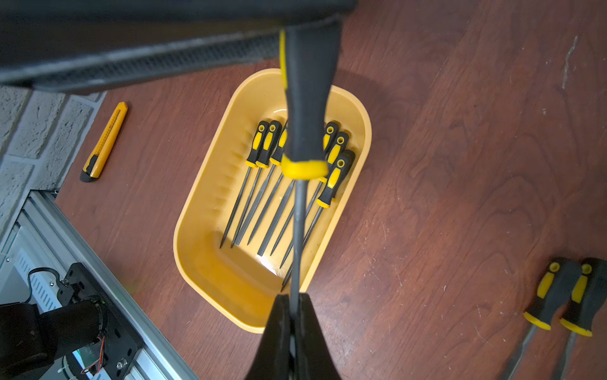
**Report the depth value at pixel 240,138. [inches] Just the number.**
11.2

**Can you tell me which is farther away, pixel 247,351 or pixel 410,228?**
pixel 247,351

**From where this photo was taken, how far away is pixel 452,257, in inches? Just the number.**
8.7

**Tell me the distance from the camera to pixel 301,360. [inches] Just the number.**
2.4

**Depth-wise, pixel 335,164 or pixel 126,220: which comes first?**
pixel 335,164

